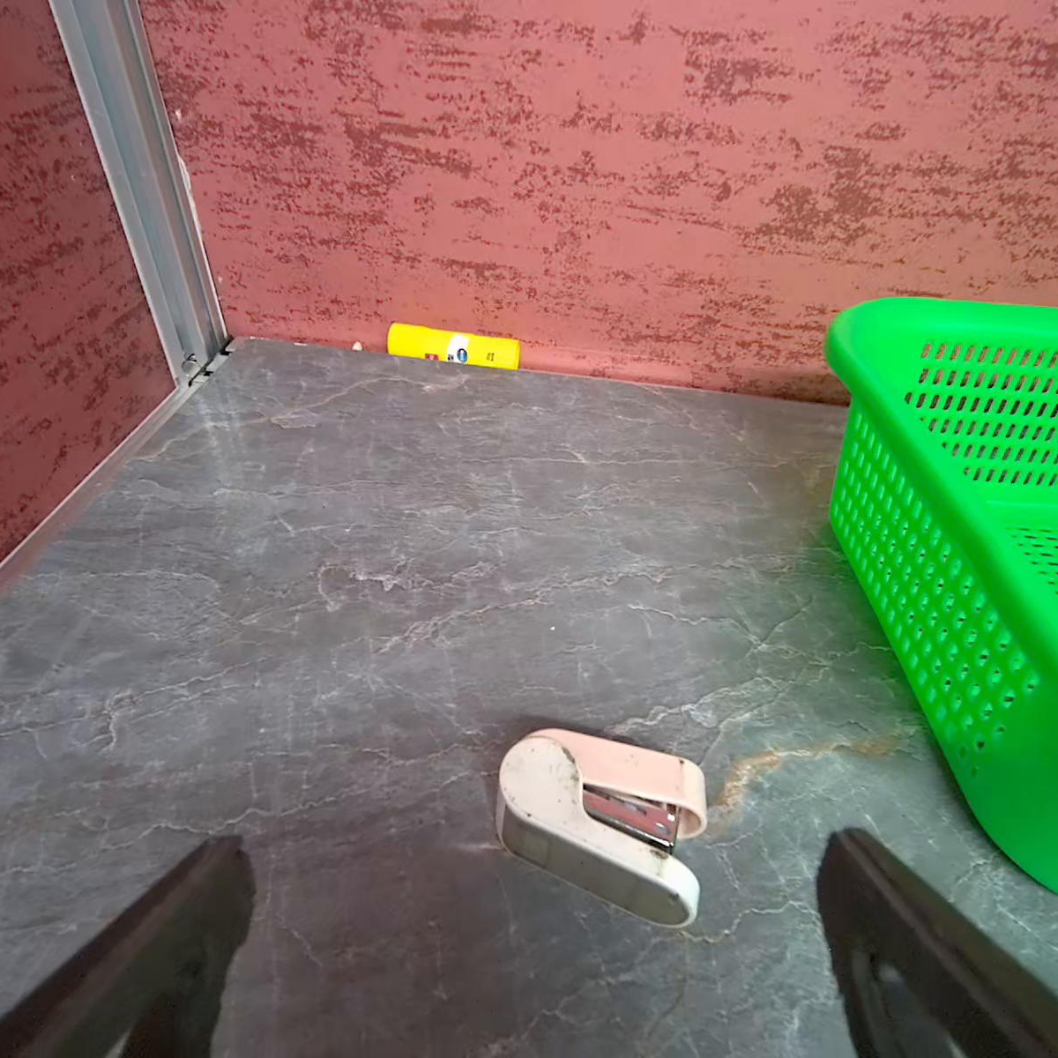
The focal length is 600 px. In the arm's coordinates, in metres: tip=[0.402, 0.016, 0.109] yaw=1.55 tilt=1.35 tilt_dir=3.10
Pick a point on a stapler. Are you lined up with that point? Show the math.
Stapler: pixel (596, 823)
Where the gripper would land if lowered vertically: (503, 1033)
Offset right in the image ≈ 0.024 m
Offset up in the image ≈ 0.041 m
Image right, in the arm's axes = (cos(yaw), sin(yaw)) = (cos(1.55), sin(1.55)) = (0.021, 1.000)
Image up, in the arm's axes = (-sin(yaw), cos(yaw)) = (-1.000, 0.021)
Move = offset right × image right + offset up × image up = 0.024 × (0.021, 1.000) + 0.041 × (-1.000, 0.021) = (-0.040, 0.025) m
Target = tip + move = (0.402, 0.016) + (-0.040, 0.025) = (0.362, 0.041) m
Distance to move = √((-0.040)² + 0.025²) = 0.047 m
Lined up (within 0.02 m)? 0.047 ≥ 0.02, so no
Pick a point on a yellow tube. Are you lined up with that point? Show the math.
Yellow tube: pixel (454, 345)
Where the gripper would land if lowered vertically: (503, 1033)
Offset right in the image ≈ -0.050 m
Offset up in the image ≈ 0.372 m
Image right, in the arm's axes = (cos(yaw), sin(yaw)) = (cos(1.55), sin(1.55)) = (0.021, 1.000)
Image up, in the arm's axes = (-sin(yaw), cos(yaw)) = (-1.000, 0.021)
Move = offset right × image right + offset up × image up = -0.050 × (0.021, 1.000) + 0.372 × (-1.000, 0.021) = (-0.373, -0.042) m
Target = tip + move = (0.402, 0.016) + (-0.373, -0.042) = (0.029, -0.026) m
Distance to move = √((-0.373)² + (-0.042)²) = 0.375 m
Lined up (within 0.02 m)? 0.375 ≥ 0.02, so no
